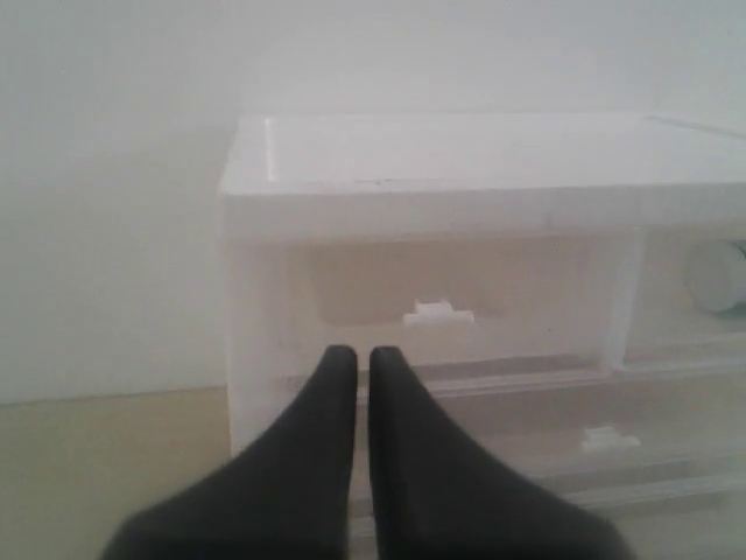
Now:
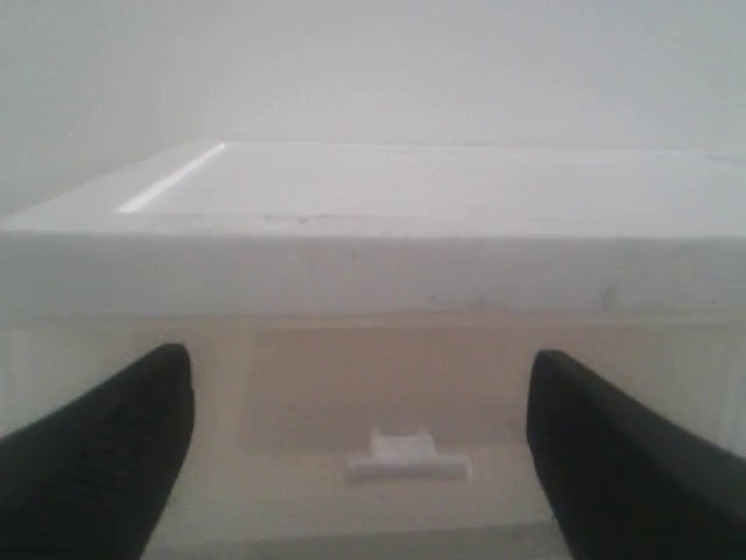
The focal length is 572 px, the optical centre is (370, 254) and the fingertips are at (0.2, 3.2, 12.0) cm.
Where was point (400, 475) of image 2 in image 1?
[433, 325]
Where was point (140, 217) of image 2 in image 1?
[287, 181]
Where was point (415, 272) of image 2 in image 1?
[443, 208]
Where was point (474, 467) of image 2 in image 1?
[475, 318]
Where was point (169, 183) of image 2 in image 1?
[270, 156]
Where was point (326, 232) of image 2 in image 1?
[396, 188]
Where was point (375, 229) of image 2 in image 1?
[421, 185]
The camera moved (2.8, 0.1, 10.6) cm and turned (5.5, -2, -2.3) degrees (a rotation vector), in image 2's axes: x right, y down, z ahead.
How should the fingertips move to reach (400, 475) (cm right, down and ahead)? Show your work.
Same point in image 1: (433, 325)
Lens distortion: small
With the camera's turn undone = (433, 325) rotated by (-5.5, 2, 2.3) degrees = (450, 385)
Disparity in y = 385 - 475 = -90 px
Pixels from centre = 385 - 254 = 131 px
Depth = (focal length * move down - pixels from centre * move ahead) / disparity = (572 * 0.1 - 131 * 10.6) / (-90) = (57.2 - 1388.6) / (-90) = -1331.4 / (-90) = 14.8 cm
Right of the camera = (x - centre x) * depth / focal length = (400 - 370) * 14.8 / 572 = 0.8 cm
Down from the camera = (y - centre y) * depth / focal length = (475 - 254) * 14.8 / 572 = 5.7 cm
From the fingertips = (right, down, depth) - fingertips = (0.8, 5.7, 14.8) - (0.2, 3.2, 12.0) = (0.6, 2.5, 2.8) cm
Would closing now pinch that exact spot? no
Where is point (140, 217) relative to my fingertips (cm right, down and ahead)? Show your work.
Same point in image 1: (287, 181)
Lens distortion: small
With the camera's turn undone = (287, 181) rotated by (-5.5, 2, 2.3) degrees = (310, 234)
Disparity in x = 310 - 140 = 170 px
Pixels from centre = 310 - 370 = -60 px
Depth = (focal length * move right - pixels from centre * move ahead) / disparity = (572 * 2.8 - (-60) * 10.6) / 170 = (1601.6 - (-636)) / 170 = 2237.6 / 170 = 13.2 cm
Right of the camera = (x - centre x) * depth / focal length = (140 - 370) * 13.2 / 572 = -5.3 cm
Down from the camera = (y - centre y) * depth / focal length = (217 - 254) * 13.2 / 572 = -0.9 cm
From the fingertips = (right, down, depth) - fingertips = (-5.3, -0.9, 13.2) - (0.2, 3.2, 12.0) = (-5.5, -4.1, 1.2) cm
Would closing now pinch that exact spot? no
